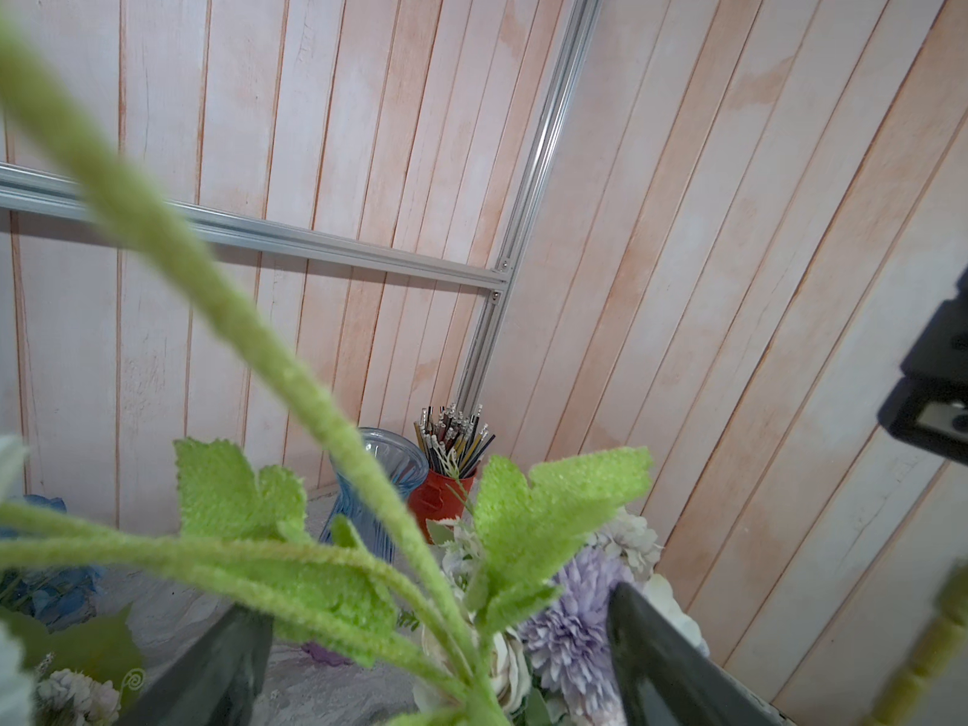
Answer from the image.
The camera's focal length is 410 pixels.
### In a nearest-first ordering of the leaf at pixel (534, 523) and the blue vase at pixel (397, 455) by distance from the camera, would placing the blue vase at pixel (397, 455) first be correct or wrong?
Wrong.

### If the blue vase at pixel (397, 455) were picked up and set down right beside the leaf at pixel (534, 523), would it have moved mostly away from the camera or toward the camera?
Toward the camera.

